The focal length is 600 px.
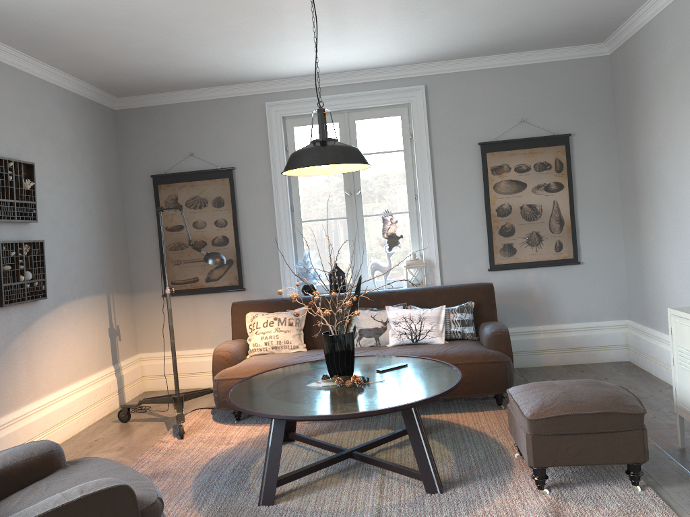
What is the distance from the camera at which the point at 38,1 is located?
332 cm

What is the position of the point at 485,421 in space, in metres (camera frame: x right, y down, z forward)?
(0.92, 1.09, 3.90)

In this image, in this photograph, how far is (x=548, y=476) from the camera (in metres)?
2.80

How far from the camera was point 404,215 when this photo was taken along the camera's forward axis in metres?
5.41

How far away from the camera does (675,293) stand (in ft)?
14.0

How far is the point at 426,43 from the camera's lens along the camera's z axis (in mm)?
4664

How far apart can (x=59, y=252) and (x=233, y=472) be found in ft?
7.45

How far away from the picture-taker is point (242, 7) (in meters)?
3.65

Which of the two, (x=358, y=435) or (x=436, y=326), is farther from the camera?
(x=436, y=326)

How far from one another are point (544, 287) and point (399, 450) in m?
2.44

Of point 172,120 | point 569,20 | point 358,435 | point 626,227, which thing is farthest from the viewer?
point 172,120

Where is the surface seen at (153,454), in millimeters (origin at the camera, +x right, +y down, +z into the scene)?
(-1198, 1252, 3748)

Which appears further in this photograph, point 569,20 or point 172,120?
point 172,120

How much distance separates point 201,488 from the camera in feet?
10.3

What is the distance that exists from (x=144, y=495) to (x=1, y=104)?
3.05 metres

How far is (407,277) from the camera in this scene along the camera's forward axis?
5.20 m

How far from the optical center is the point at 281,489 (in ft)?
10.2

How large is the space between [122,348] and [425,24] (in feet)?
12.2

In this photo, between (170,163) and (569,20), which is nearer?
(569,20)

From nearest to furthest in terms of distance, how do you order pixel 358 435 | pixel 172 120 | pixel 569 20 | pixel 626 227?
pixel 358 435, pixel 569 20, pixel 626 227, pixel 172 120

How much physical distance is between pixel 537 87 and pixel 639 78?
34.1 inches

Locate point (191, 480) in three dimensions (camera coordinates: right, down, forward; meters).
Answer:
(-0.85, 1.25, 3.30)

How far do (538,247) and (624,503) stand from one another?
2888 millimetres
